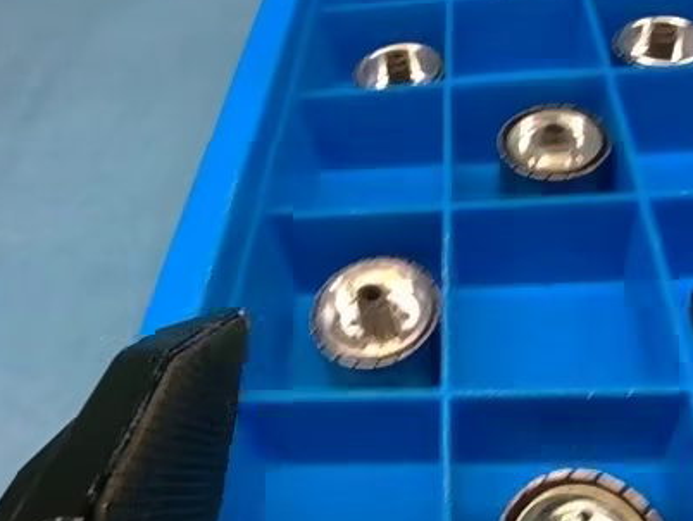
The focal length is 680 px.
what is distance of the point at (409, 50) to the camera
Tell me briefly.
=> Approximately 0.245 m.
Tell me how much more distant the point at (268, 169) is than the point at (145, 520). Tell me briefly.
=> Just about 0.119 m.
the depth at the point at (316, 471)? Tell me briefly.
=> Roughly 0.170 m.
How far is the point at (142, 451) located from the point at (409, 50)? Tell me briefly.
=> My estimate is 0.204 m.
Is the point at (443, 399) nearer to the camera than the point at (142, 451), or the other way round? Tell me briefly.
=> The point at (142, 451) is in front.
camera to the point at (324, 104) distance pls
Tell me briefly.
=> About 0.224 m from the camera.
